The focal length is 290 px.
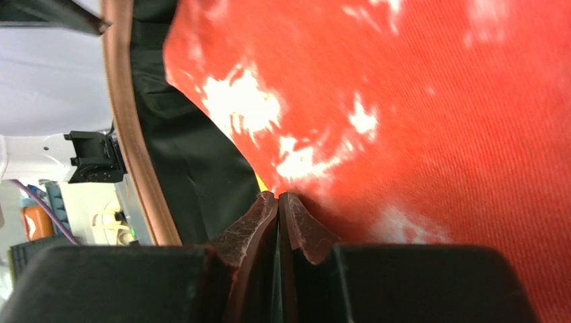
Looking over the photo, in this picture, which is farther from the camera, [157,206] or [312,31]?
[157,206]

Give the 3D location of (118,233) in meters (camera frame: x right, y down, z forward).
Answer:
(-0.909, 0.402, 1.604)

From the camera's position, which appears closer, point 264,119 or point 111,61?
point 264,119

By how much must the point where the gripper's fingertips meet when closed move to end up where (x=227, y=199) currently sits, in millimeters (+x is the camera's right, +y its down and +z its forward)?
(-51, 19, 136)

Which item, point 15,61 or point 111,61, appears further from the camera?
point 15,61

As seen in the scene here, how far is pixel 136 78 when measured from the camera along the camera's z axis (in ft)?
0.952

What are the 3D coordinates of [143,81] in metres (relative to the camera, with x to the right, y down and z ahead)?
(-0.140, -0.081, 0.292)

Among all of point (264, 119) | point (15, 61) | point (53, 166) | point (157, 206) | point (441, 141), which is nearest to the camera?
point (441, 141)

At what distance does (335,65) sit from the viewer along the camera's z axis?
0.389ft

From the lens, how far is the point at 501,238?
0.249ft

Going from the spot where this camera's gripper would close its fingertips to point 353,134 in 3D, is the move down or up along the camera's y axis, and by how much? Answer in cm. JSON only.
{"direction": "up", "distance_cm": 2.9}

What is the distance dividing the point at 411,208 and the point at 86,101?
0.860 m

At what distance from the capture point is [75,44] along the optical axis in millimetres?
618

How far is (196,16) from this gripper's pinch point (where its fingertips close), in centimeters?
13.9

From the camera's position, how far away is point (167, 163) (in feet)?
0.974

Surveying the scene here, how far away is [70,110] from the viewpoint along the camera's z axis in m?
0.734

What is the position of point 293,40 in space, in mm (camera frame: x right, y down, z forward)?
(5, -56, 137)

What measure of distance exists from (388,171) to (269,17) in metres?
0.099

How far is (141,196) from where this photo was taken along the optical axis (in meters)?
0.273

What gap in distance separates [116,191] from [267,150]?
3.650 feet

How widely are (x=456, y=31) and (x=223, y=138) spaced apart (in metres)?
0.250

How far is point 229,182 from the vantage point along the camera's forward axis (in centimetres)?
29.2

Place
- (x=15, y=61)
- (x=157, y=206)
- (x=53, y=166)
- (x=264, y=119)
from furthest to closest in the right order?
(x=15, y=61) > (x=53, y=166) > (x=157, y=206) > (x=264, y=119)

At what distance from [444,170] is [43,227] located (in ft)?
8.938

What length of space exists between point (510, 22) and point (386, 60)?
35mm

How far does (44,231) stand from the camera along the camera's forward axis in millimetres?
2083

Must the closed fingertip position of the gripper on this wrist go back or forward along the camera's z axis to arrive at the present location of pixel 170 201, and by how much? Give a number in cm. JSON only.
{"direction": "forward", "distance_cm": 12.7}
